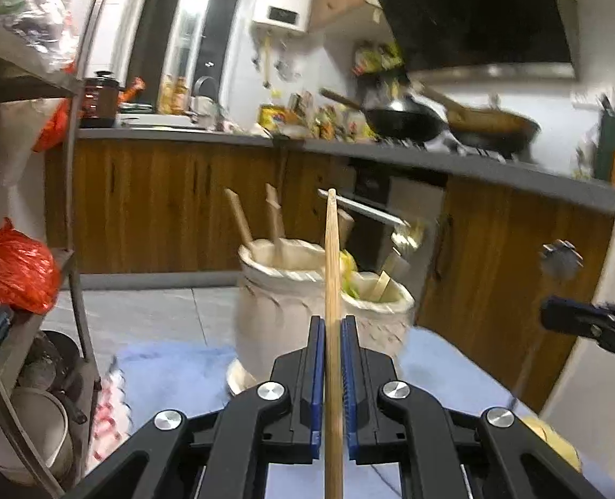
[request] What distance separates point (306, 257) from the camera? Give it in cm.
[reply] approx. 30.4 cm
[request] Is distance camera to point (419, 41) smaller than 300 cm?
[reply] yes
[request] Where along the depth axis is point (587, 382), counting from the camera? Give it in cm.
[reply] approx. 30.5 cm
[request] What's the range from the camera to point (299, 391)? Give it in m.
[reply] approx. 0.083 m
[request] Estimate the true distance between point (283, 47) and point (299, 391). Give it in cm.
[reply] approx. 226.7 cm
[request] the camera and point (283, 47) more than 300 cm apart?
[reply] no
